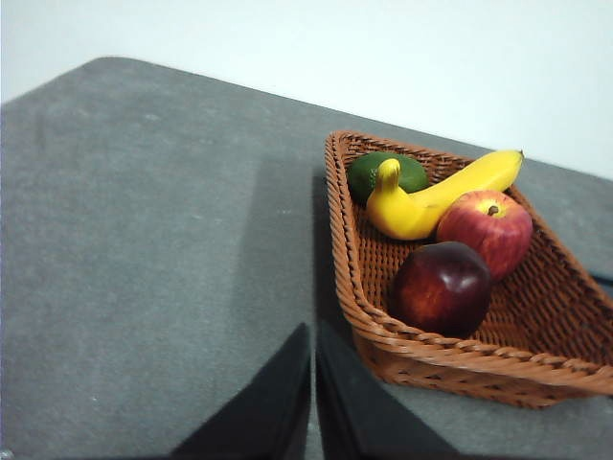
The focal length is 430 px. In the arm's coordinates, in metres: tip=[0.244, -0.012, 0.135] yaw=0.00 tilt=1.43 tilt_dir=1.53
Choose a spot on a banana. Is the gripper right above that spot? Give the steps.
Banana: pixel (436, 196)
Going straight down, the gripper lands: below the picture
Offset right in the picture: about 0.124 m
Offset up in the picture: about 0.258 m
Picture right, in the arm's axes = (cos(yaw), sin(yaw)) = (cos(0.00), sin(0.00)) = (1.000, 0.000)
Picture up, in the arm's axes = (-sin(yaw), cos(yaw)) = (0.000, 1.000)
Move = offset right * picture right + offset up * picture up = 0.124 * (1.000, 0.000) + 0.258 * (0.000, 1.000) = (0.124, 0.258) m
New position = tip + move = (0.244, -0.012) + (0.124, 0.258) = (0.368, 0.246) m
Length of the move = sqrt(0.124^2 + 0.258^2) = 0.286 m
Lined up (within 0.02 m)? 0.286 >= 0.02, so no
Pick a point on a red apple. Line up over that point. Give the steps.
Red apple: pixel (487, 227)
Going straight down, the gripper lands: below the picture
Offset right in the picture: about 0.143 m
Offset up in the picture: about 0.193 m
Picture right, in the arm's axes = (cos(yaw), sin(yaw)) = (cos(0.00), sin(0.00)) = (1.000, 0.000)
Picture up, in the arm's axes = (-sin(yaw), cos(yaw)) = (0.000, 1.000)
Move = offset right * picture right + offset up * picture up = 0.143 * (1.000, 0.000) + 0.193 * (0.000, 1.000) = (0.143, 0.193) m
New position = tip + move = (0.244, -0.012) + (0.143, 0.193) = (0.387, 0.181) m
Length of the move = sqrt(0.143^2 + 0.193^2) = 0.240 m
Lined up before the move (within 0.02 m)? 0.240 >= 0.02, so no
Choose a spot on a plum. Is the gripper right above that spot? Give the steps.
Plum: pixel (442, 288)
Going straight down, the gripper lands: below the picture
Offset right in the picture: about 0.094 m
Offset up in the picture: about 0.123 m
Picture right, in the arm's axes = (cos(yaw), sin(yaw)) = (cos(0.00), sin(0.00)) = (1.000, 0.000)
Picture up, in the arm's axes = (-sin(yaw), cos(yaw)) = (0.000, 1.000)
Move = offset right * picture right + offset up * picture up = 0.094 * (1.000, 0.000) + 0.123 * (0.000, 1.000) = (0.094, 0.123) m
New position = tip + move = (0.244, -0.012) + (0.094, 0.123) = (0.338, 0.111) m
Length of the move = sqrt(0.094^2 + 0.123^2) = 0.155 m
Lined up (within 0.02 m)? 0.155 >= 0.02, so no
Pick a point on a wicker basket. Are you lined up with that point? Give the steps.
Wicker basket: pixel (383, 335)
Going straight down, the gripper lands: below the picture
Offset right in the picture: about 0.049 m
Offset up in the picture: about 0.070 m
Picture right, in the arm's axes = (cos(yaw), sin(yaw)) = (cos(0.00), sin(0.00)) = (1.000, 0.000)
Picture up, in the arm's axes = (-sin(yaw), cos(yaw)) = (0.000, 1.000)
Move = offset right * picture right + offset up * picture up = 0.049 * (1.000, 0.000) + 0.070 * (0.000, 1.000) = (0.049, 0.070) m
New position = tip + move = (0.244, -0.012) + (0.049, 0.070) = (0.293, 0.058) m
Length of the move = sqrt(0.049^2 + 0.070^2) = 0.085 m
Lined up (within 0.02 m)? 0.085 >= 0.02, so no
